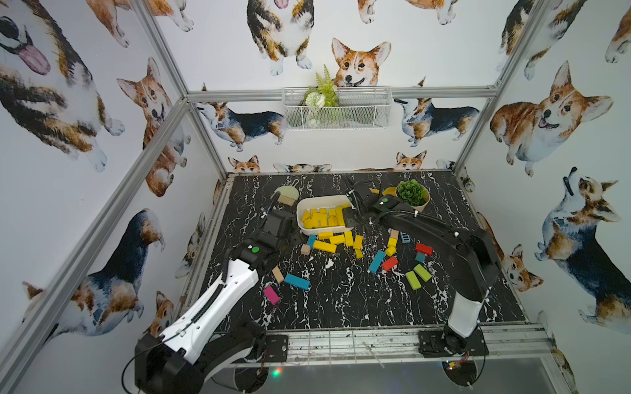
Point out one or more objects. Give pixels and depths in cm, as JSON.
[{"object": "red block", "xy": [388, 265], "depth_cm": 92.5}, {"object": "teal slanted block", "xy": [376, 261], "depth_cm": 92.9}, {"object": "magenta block", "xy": [269, 292], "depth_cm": 86.1}, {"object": "teal long block", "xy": [299, 282], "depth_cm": 88.0}]
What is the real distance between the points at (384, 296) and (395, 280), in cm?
7.3
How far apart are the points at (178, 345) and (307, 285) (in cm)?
50.7
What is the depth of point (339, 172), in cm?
124.5
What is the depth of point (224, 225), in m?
1.048
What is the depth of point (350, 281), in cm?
89.1
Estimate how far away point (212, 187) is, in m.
1.193
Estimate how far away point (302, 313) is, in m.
0.822
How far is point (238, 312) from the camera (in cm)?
82.1
